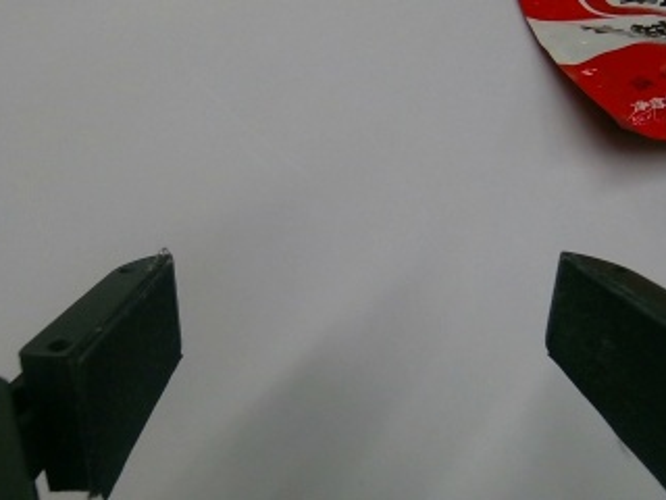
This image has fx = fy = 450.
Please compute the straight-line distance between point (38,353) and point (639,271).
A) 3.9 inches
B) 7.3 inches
B
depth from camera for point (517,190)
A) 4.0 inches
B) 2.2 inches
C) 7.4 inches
C
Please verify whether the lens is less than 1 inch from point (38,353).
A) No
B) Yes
A
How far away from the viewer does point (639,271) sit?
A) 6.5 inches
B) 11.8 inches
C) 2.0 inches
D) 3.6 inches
A
